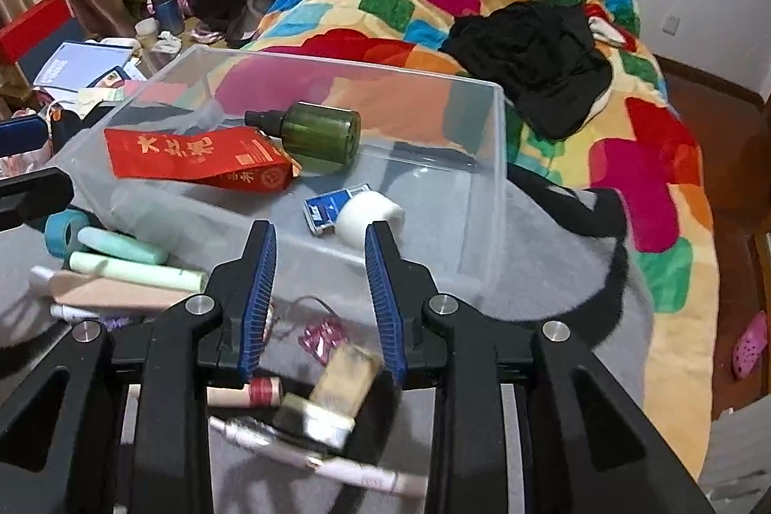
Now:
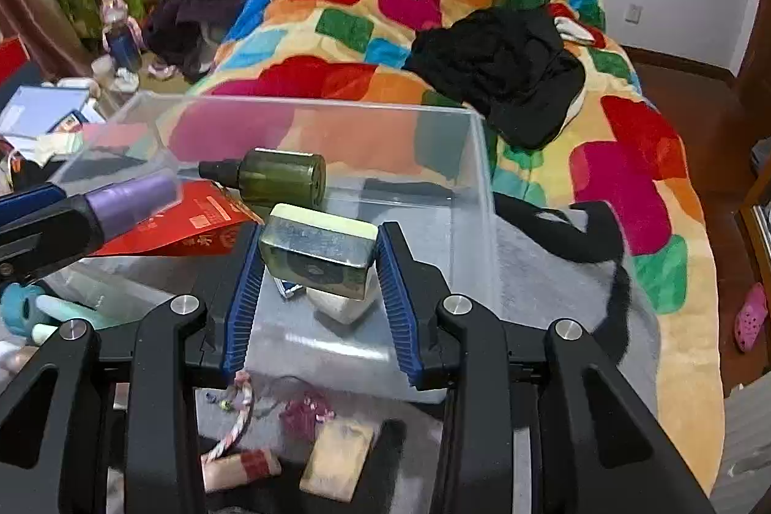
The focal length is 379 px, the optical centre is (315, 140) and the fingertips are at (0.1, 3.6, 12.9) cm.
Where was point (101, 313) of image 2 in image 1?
[141, 241]
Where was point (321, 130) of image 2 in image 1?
[359, 94]
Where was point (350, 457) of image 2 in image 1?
[358, 379]
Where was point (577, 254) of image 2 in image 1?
[582, 227]
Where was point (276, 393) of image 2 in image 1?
[296, 317]
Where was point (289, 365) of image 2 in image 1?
[314, 287]
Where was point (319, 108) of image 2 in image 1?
[358, 72]
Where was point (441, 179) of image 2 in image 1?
[463, 150]
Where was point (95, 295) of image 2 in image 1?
[138, 223]
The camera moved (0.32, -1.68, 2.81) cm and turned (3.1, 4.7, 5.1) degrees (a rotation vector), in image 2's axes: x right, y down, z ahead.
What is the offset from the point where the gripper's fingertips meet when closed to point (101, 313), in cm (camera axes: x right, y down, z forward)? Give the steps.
Same point in image 1: (141, 241)
Lens distortion: too large to triangulate
Depth by eye ≈ 18.5 cm
Right of the camera ≈ -12.9 cm
Down from the camera ≈ 10.4 cm
From the fingertips = (right, down, depth) - fingertips = (-12.9, 10.4, 18.5) - (0.1, 3.6, 12.9) = (-13.0, 6.8, 5.6) cm
Between the fingers? no
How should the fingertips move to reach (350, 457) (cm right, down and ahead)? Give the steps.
Same point in image 1: (358, 379)
Lens distortion: too large to triangulate
Depth by eye ≈ 12.4 cm
Right of the camera ≈ 1.6 cm
Down from the camera ≈ 14.1 cm
From the fingertips = (right, down, depth) - fingertips = (1.6, 14.1, 12.4) - (0.1, 3.6, 12.9) = (1.5, 10.5, -0.5) cm
Between the fingers? no
